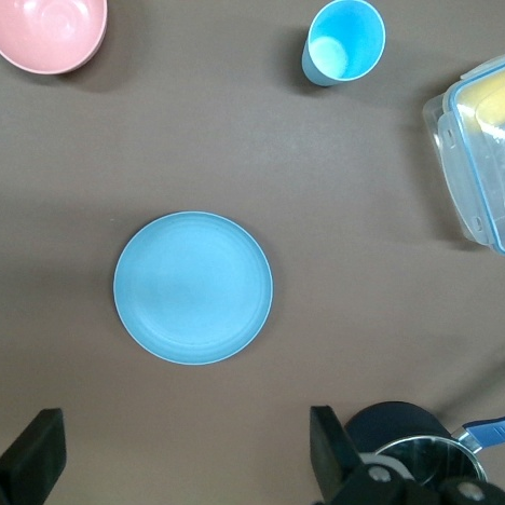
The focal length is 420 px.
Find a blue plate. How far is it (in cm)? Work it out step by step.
Location: (193, 285)
Opposite edges: (138, 232), (248, 342)
Apparent size = sqrt((248 - 138)**2 + (342 - 232)**2) = 156 px
Real size ~ 20.1 cm
Depth = focal length * real size / apparent size = 420 * 20.1 / 156 = 54.1 cm
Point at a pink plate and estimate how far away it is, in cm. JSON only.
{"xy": [44, 37], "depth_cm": 47.8}
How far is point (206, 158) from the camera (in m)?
0.516
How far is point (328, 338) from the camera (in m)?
0.561
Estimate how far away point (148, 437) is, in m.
0.589
